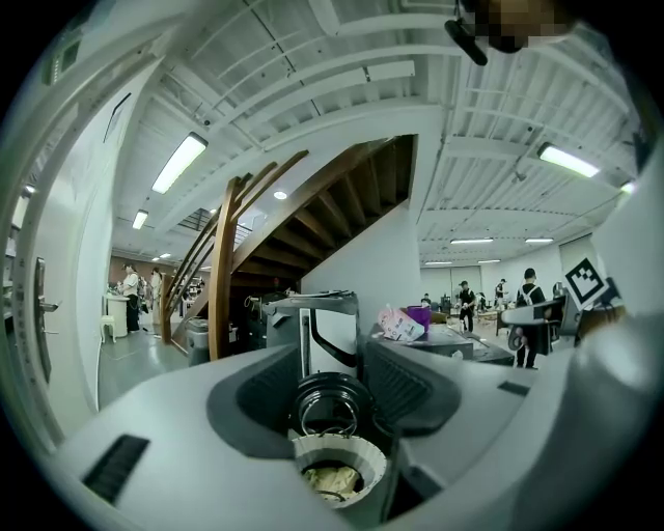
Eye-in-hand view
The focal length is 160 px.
Does the wooden staircase at <311, 208> or point <463, 205> sit farther from the camera? Answer: Point <463, 205> is the more distant one.
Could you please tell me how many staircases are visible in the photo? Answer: Just one staircase.
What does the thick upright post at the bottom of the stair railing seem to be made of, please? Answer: The post seems to be made of wood.
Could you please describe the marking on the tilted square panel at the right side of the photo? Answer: It has a blocky black and white pattern, like a printed visual marker.
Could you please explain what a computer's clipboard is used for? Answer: It temporarily holds copied or cut content so that it can be pasted somewhere else.
the depth at point <372, 183>? Answer: Close to 1.47 m.
